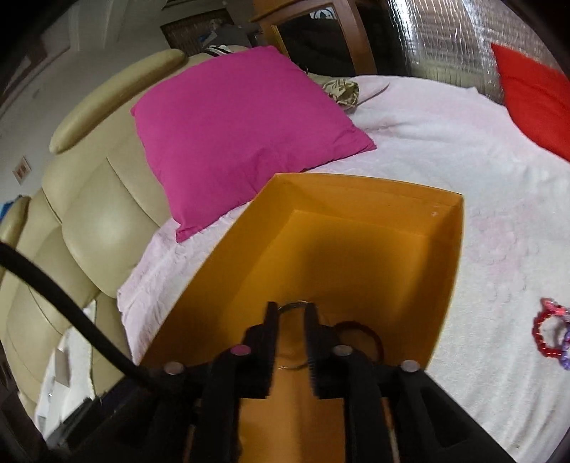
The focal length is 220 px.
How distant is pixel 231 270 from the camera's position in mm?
228

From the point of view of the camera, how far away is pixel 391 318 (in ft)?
0.514

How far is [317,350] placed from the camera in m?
0.080

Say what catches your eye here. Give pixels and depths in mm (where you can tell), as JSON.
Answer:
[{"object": "bangle", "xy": [291, 305]}, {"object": "box", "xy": [356, 199], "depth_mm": 207}]

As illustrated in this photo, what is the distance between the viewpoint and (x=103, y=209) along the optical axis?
348 mm

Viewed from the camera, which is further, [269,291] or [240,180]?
[240,180]

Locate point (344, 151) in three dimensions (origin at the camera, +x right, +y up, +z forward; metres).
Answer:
(0.097, 0.170, 0.340)

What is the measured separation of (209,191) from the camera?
31.4cm

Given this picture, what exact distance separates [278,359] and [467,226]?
0.777ft

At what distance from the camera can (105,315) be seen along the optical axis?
0.381 meters

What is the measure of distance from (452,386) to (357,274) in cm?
13.4

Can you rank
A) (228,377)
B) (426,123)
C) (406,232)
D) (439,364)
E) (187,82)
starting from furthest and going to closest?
(426,123) → (187,82) → (406,232) → (439,364) → (228,377)

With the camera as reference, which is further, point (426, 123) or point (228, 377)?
point (426, 123)

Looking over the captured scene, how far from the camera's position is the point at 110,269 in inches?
14.67

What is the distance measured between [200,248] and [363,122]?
1.371 ft

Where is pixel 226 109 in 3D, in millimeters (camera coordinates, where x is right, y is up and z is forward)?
(-101, 232, 296)

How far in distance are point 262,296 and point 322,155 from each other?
245 mm

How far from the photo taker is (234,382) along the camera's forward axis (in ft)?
0.201
